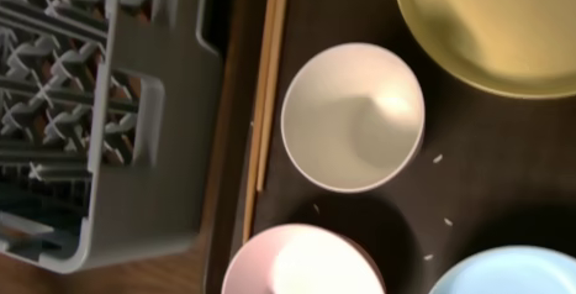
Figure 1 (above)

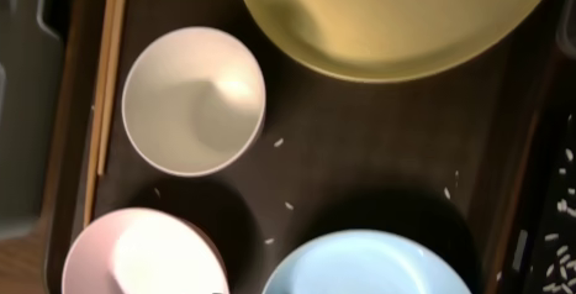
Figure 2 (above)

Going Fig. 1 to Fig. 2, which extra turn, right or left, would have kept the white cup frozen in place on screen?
left

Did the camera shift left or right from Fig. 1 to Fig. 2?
right

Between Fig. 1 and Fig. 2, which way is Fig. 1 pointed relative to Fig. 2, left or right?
left

